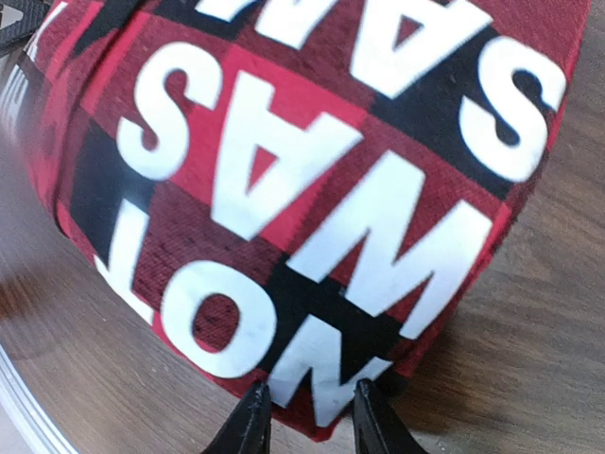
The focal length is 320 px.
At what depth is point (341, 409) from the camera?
0.298ft

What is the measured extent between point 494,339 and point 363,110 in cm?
8.3

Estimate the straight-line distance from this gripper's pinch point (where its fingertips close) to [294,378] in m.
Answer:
0.012

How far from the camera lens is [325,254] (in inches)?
3.03

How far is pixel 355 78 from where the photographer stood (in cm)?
6.9

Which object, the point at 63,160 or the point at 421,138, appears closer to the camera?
the point at 421,138

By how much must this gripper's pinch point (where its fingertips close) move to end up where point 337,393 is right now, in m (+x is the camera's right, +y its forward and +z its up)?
(0.007, -0.004, 0.003)

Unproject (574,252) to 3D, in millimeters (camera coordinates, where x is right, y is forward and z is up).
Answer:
(88, 80, -9)

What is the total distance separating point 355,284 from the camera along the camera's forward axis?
7.8cm

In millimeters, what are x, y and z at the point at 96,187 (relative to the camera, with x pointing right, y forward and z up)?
(-66, 86, 12)

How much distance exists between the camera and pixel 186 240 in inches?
3.22

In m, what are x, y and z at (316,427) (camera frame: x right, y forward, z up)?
(0.003, 0.093, -0.068)

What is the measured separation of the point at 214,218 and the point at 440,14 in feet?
0.262

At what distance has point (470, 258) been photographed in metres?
0.073

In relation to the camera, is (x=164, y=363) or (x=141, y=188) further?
(x=164, y=363)

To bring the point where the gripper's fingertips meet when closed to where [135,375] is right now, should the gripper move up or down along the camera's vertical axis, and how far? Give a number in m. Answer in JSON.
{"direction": "down", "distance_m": 0.026}

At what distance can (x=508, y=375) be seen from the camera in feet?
0.285

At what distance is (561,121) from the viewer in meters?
0.080

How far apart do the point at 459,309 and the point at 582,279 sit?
46mm

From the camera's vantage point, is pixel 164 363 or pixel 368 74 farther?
pixel 164 363

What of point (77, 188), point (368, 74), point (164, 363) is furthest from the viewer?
point (164, 363)

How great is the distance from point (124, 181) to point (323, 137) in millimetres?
58

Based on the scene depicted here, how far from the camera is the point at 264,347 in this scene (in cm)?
8.6

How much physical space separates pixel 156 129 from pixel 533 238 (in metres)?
0.118

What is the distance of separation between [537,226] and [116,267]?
5.34 inches

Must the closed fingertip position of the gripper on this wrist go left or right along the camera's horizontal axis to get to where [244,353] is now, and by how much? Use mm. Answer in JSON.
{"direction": "left", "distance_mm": 20}

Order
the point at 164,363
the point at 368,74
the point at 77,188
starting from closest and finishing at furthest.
1. the point at 368,74
2. the point at 77,188
3. the point at 164,363
